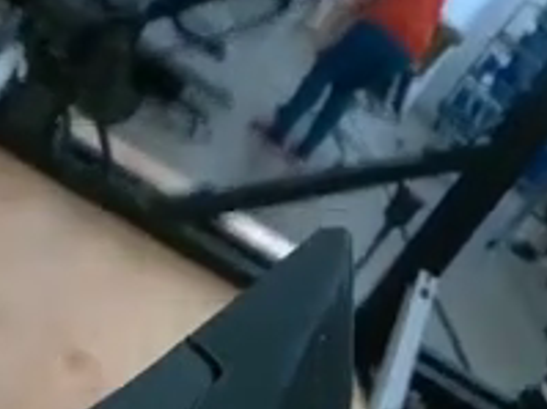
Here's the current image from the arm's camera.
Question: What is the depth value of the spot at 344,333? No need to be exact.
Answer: 9 cm

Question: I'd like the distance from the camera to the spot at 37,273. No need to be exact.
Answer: 63 cm

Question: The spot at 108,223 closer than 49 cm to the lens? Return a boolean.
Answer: false

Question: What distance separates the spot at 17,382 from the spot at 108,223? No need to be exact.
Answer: 25 cm

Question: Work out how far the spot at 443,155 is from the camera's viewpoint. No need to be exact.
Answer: 79 cm

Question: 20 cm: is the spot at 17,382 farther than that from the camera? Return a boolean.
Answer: true

